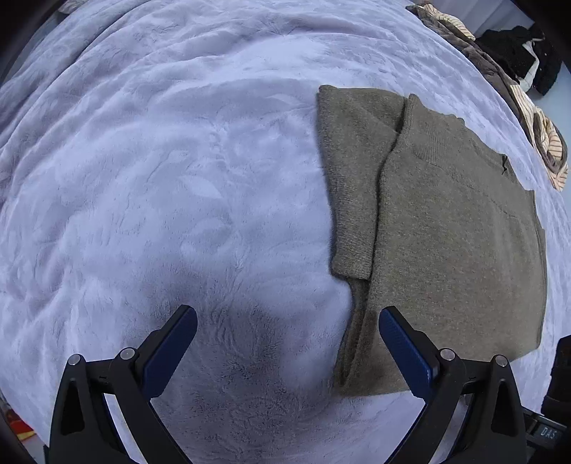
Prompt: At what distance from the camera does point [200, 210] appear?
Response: The distance from the camera to point [200, 210] comes out to 5.7 inches.

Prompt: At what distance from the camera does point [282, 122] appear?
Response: The distance from the camera to point [282, 122] comes out to 6.6 inches.

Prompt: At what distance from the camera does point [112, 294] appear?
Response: The distance from the camera to point [112, 294] comes out to 4.7 inches.

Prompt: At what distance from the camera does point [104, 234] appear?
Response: The distance from the camera to point [104, 234] comes out to 5.0 inches.

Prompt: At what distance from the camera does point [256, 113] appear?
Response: The distance from the camera to point [256, 113] comes out to 6.5 inches.

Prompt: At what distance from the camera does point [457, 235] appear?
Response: The distance from the camera to point [457, 235] comes out to 6.4 inches.

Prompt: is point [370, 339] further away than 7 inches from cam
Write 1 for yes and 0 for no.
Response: 0

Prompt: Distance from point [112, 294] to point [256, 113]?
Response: The real-world distance between point [256, 113] and point [112, 294] is approximately 7.2 inches.

